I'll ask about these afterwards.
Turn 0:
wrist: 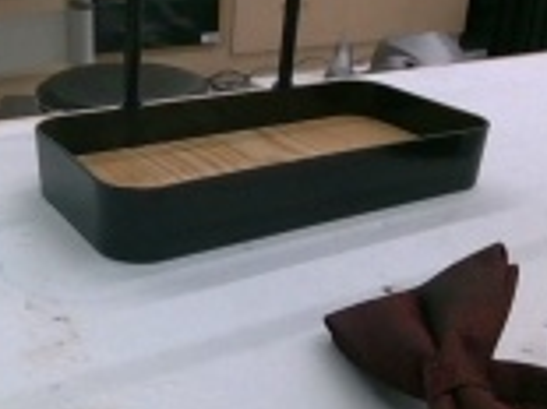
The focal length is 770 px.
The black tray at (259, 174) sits 11.7 inches from the camera.
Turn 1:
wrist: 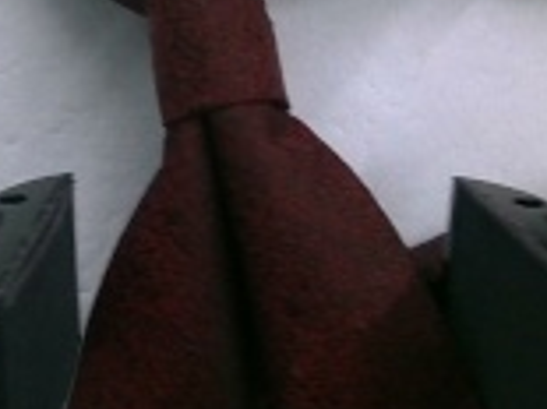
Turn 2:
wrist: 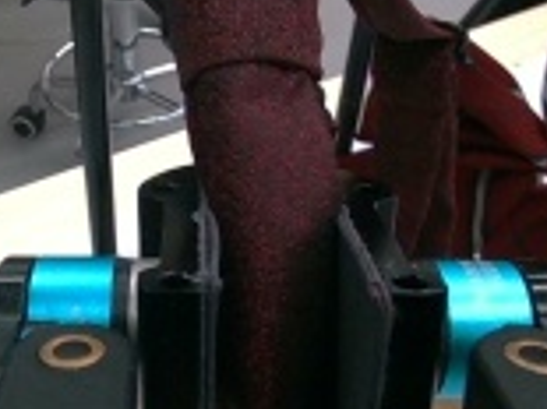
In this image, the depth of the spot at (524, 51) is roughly 20.7 inches.
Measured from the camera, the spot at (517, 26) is 22.2 inches away.
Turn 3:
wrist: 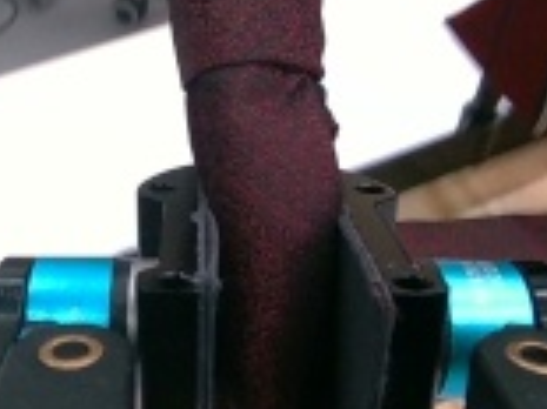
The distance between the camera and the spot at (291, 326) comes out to 3.4 inches.
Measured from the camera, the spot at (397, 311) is 2.9 inches away.
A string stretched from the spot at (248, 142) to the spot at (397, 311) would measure 0.9 inches.
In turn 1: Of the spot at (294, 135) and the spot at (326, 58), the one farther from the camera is the spot at (326, 58).
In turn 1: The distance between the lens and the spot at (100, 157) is 4.6 inches.
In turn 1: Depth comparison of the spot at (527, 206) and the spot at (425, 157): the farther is the spot at (425, 157).
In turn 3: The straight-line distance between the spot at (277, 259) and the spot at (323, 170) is 0.4 inches.
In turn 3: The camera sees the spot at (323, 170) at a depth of 3.3 inches.
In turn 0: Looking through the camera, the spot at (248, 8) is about 112.3 inches away.
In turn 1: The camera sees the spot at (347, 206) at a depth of 3.4 inches.
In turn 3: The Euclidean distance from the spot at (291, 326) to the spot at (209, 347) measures 0.4 inches.
